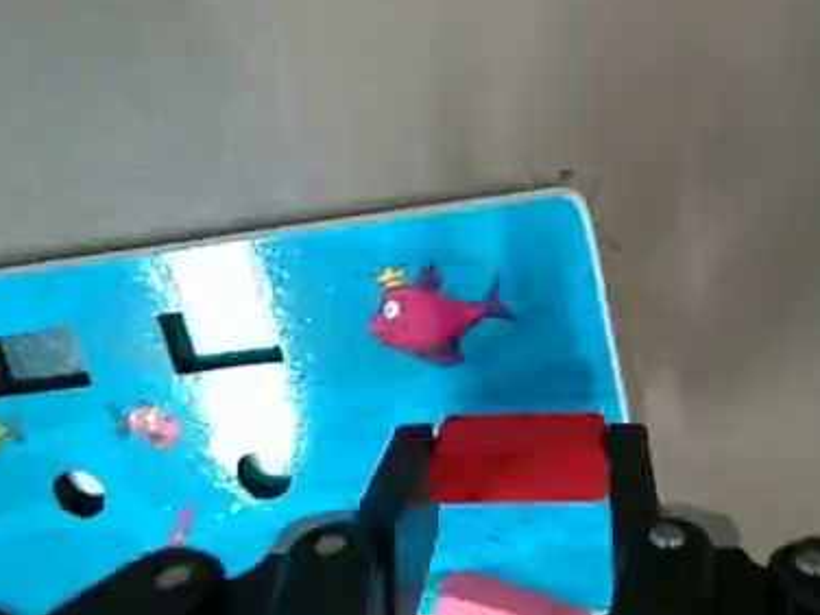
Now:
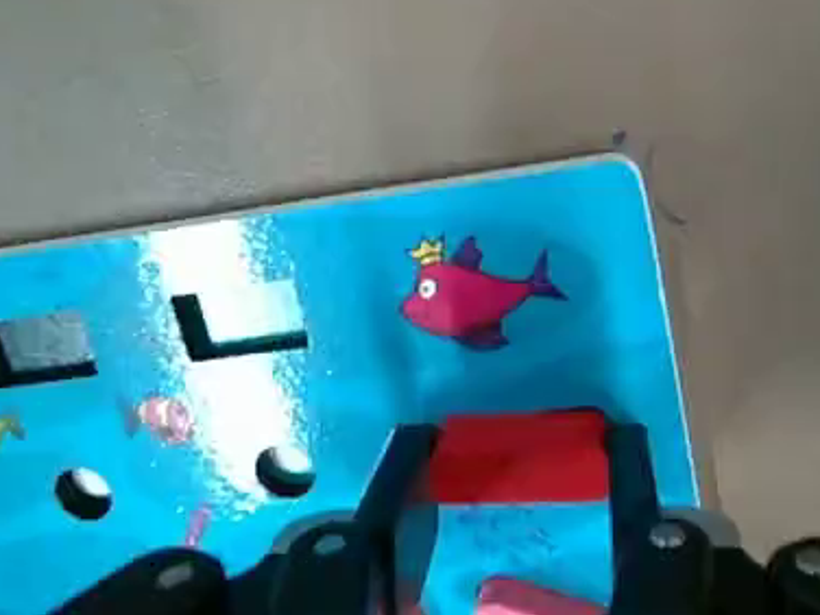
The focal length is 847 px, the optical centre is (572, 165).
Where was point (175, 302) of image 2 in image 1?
[162, 319]
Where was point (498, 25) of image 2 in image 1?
[453, 70]
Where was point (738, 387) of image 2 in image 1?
[677, 399]
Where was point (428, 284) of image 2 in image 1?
[392, 305]
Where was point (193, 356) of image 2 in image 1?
[178, 369]
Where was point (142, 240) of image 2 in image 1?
[130, 263]
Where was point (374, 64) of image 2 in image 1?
[340, 104]
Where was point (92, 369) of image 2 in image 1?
[86, 380]
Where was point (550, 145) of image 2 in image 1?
[502, 179]
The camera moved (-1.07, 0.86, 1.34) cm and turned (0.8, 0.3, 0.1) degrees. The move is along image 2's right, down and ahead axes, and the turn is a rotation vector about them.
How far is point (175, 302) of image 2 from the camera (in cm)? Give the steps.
In image 1: (162, 319)
Lens distortion: small
Without the rotation = (162, 319) rotated by (-0.8, -0.3, -0.1) degrees = (156, 332)
Shift in y = 332 - 302 = 30 px
Pixels from centre = 332 - 165 = 167 px
Depth = (focal length × move down - pixels from centre × move ahead) / shift = (847 × 0.86 - 167 × 1.34) / 30 = (728.42 - 223.78) / 30 = 504.64 / 30 = 16.8 cm
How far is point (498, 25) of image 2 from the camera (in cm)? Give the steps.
In image 1: (453, 70)
Lens distortion: small
Without the rotation = (453, 70) rotated by (-0.8, -0.3, -0.1) degrees = (448, 82)
Shift in y = 82 - 25 = 57 px
Pixels from centre = 82 - 165 = -83 px
Depth = (focal length × move down - pixels from centre × move ahead) / shift = (847 × 0.86 - (-83) × 1.34) / 57 = (728.42 - (-111.22)) / 57 = 839.64 / 57 = 14.7 cm
